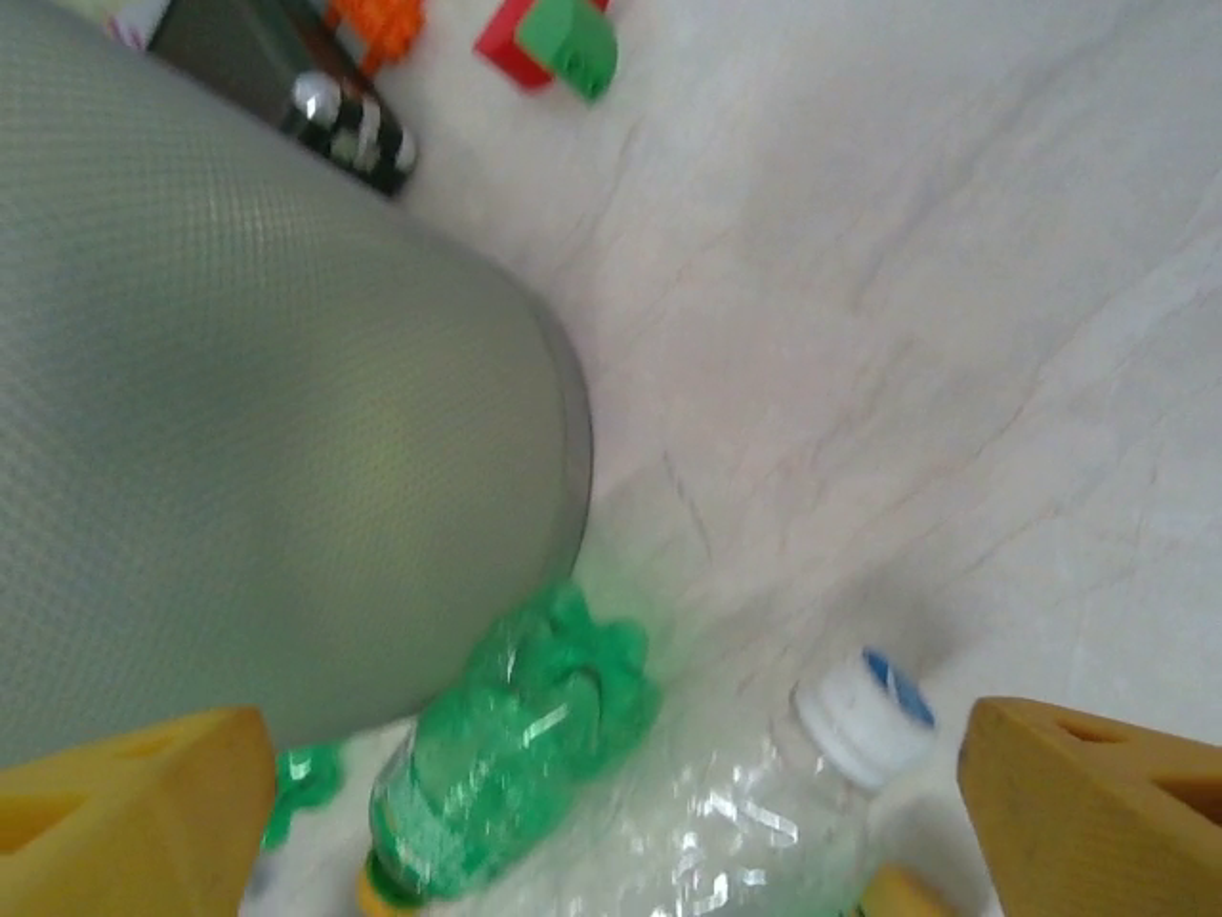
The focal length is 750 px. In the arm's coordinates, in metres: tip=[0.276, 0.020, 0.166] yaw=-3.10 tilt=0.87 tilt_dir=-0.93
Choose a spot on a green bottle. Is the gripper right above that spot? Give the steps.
Green bottle: pixel (554, 698)
Spot straight below the gripper: (868, 686)
Error right in the picture ~ -0.087 m
Error up in the picture ~ -0.005 m
Picture right, in the arm's axes = (cos(yaw), sin(yaw)) = (cos(-3.10), sin(-3.10)) = (-0.999, -0.042)
Picture up, in the arm's axes = (-sin(yaw), cos(yaw)) = (0.042, -0.999)
Move = error right * picture right + error up * picture up = -0.087 * (-0.999, -0.042) + (-0.005) * (0.042, -0.999) = (0.087, 0.009) m
Goal = tip + move = (0.276, 0.020) + (0.087, 0.009) = (0.363, 0.029) m
Length of the move = sqrt(0.087**2 + 0.009**2) = 0.087 m
Lined up (within 0.02 m)? 0.087 >= 0.02, so no
